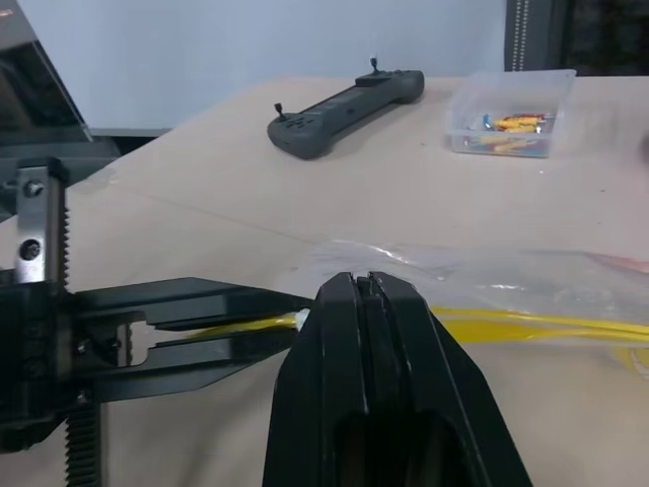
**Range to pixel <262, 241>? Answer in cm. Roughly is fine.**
33 cm

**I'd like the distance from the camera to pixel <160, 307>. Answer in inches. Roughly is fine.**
5 in

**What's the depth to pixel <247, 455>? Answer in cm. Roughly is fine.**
18 cm

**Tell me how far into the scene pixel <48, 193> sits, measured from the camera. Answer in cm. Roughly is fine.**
13 cm

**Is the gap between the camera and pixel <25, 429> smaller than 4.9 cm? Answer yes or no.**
no

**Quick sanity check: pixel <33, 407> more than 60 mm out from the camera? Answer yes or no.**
yes

